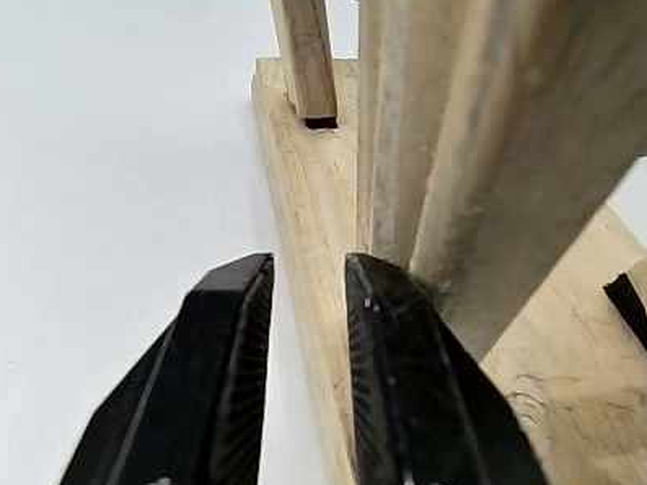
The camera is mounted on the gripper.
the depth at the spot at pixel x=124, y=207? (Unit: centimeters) About 21.4 cm.
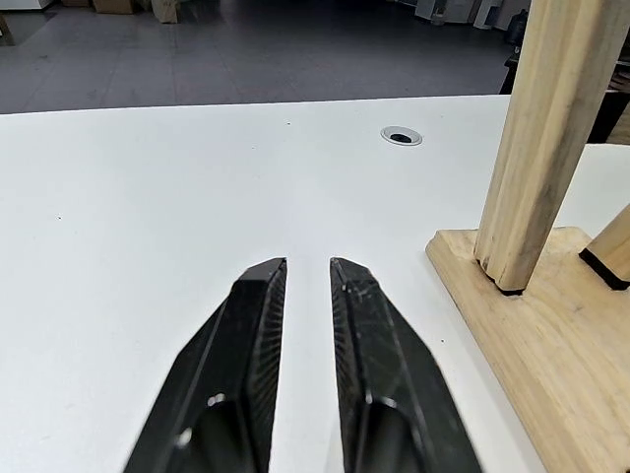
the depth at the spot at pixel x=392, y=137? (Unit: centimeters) About 41.6 cm.
